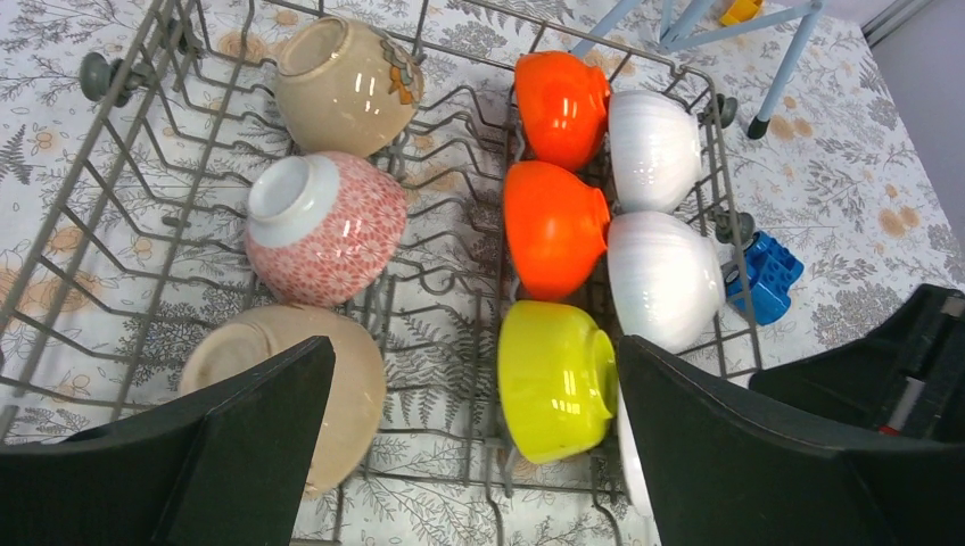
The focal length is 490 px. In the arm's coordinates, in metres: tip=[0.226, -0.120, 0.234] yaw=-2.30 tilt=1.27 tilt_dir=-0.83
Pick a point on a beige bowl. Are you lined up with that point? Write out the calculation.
Beige bowl: at (349, 74)
Going straight down, the gripper lands at: (388, 417)
Error right in the image ≈ -0.052 m
Error up in the image ≈ 0.203 m
Image right, in the arm's axes = (cos(yaw), sin(yaw)) = (cos(-2.30), sin(-2.30)) = (-0.666, -0.746)
Image up, in the arm's axes = (-sin(yaw), cos(yaw)) = (0.746, -0.666)
Move = error right * image right + error up * image up = -0.052 * (-0.666, -0.746) + 0.203 * (0.746, -0.666) = (0.186, -0.096) m
Goal = tip + move = (0.226, -0.120) + (0.186, -0.096) = (0.412, -0.216) m
Length of the move = sqrt(0.186^2 + (-0.096)^2) = 0.209 m
Lined up (within 0.02 m)? 0.209 >= 0.02, so no
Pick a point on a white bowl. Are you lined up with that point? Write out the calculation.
White bowl: at (661, 258)
Going straight down, the gripper lands at: (388, 417)
Error right in the image ≈ 0.168 m
Error up in the image ≈ 0.100 m
Image right, in the arm's axes = (cos(yaw), sin(yaw)) = (cos(-2.30), sin(-2.30)) = (-0.666, -0.746)
Image up, in the arm's axes = (-sin(yaw), cos(yaw)) = (0.746, -0.666)
Move = error right * image right + error up * image up = 0.168 * (-0.666, -0.746) + 0.100 * (0.746, -0.666) = (-0.037, -0.192) m
Goal = tip + move = (0.226, -0.120) + (-0.037, -0.192) = (0.189, -0.312) m
Length of the move = sqrt((-0.037)^2 + (-0.192)^2) = 0.196 m
Lined up (within 0.02 m)? 0.196 >= 0.02, so no
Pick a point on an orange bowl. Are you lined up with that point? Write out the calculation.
Orange bowl: at (561, 85)
Going straight down, the gripper lands at: (388, 417)
Error right in the image ≈ 0.107 m
Error up in the image ≈ 0.247 m
Image right, in the arm's axes = (cos(yaw), sin(yaw)) = (cos(-2.30), sin(-2.30)) = (-0.666, -0.746)
Image up, in the arm's axes = (-sin(yaw), cos(yaw)) = (0.746, -0.666)
Move = error right * image right + error up * image up = 0.107 * (-0.666, -0.746) + 0.247 * (0.746, -0.666) = (0.113, -0.244) m
Goal = tip + move = (0.226, -0.120) + (0.113, -0.244) = (0.339, -0.364) m
Length of the move = sqrt(0.113^2 + (-0.244)^2) = 0.269 m
Lined up (within 0.02 m)? 0.269 >= 0.02, so no
